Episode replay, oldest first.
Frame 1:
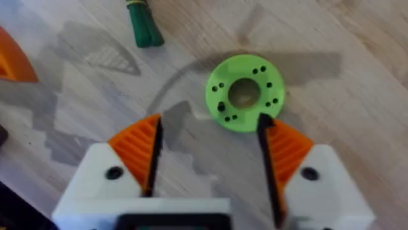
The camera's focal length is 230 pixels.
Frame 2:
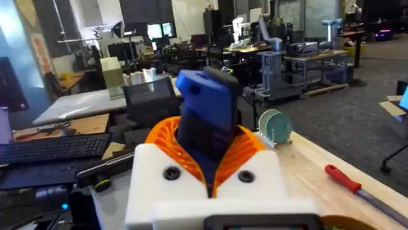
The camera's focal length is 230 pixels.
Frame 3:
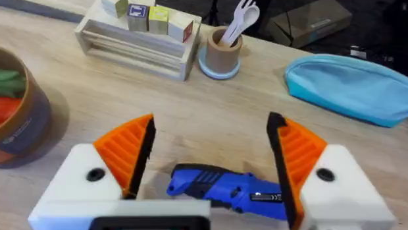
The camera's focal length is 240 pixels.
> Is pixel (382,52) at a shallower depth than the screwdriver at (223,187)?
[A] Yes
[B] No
[B]
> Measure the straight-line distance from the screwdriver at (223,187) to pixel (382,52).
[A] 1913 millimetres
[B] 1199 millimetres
[A]
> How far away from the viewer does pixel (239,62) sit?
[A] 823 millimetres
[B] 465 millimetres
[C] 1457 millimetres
[B]
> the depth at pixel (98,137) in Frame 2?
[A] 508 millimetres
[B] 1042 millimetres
[B]
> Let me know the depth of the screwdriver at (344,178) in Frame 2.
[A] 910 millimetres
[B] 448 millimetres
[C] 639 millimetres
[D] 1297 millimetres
[C]
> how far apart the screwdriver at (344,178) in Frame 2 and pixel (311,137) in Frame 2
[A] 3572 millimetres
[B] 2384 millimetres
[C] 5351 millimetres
[B]
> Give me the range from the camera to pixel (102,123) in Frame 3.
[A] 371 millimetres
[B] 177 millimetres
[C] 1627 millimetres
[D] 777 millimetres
[A]
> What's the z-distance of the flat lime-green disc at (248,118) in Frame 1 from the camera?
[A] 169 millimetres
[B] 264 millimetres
[B]
